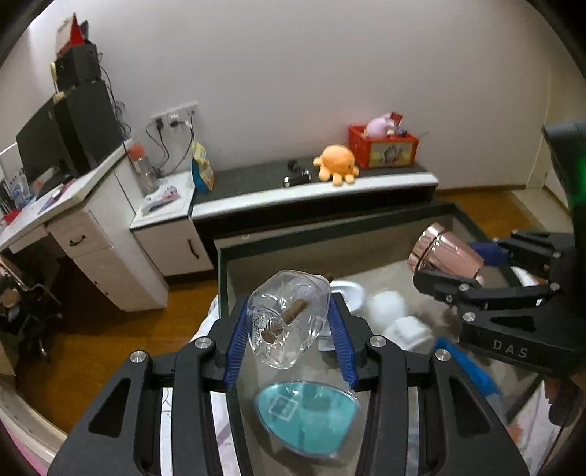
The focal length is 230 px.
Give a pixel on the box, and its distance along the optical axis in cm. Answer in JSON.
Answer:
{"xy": [330, 228], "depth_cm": 20.9}

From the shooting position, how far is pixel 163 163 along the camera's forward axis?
0.994 m

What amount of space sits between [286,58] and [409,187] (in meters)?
0.818

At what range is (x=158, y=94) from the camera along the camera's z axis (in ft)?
2.486

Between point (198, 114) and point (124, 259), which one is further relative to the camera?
point (198, 114)

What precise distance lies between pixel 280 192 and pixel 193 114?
0.581 m

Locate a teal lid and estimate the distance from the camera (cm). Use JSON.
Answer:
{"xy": [306, 413], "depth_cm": 11.4}

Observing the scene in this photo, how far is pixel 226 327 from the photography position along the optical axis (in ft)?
0.288

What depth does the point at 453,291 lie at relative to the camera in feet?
0.357

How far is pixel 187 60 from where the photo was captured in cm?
68.6

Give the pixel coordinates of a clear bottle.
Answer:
(288,316)

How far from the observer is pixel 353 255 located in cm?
22.8

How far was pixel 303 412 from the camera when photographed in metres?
0.115

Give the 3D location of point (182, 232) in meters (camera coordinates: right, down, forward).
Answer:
(-0.442, -0.036, 0.872)

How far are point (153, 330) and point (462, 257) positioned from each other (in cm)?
120.2

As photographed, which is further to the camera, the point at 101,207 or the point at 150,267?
the point at 150,267

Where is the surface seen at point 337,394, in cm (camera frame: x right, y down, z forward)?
(3.3, 10.1, 12.2)

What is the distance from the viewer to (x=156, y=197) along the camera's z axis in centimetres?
90.1

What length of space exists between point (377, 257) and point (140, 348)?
113.9 cm

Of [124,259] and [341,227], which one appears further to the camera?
[124,259]
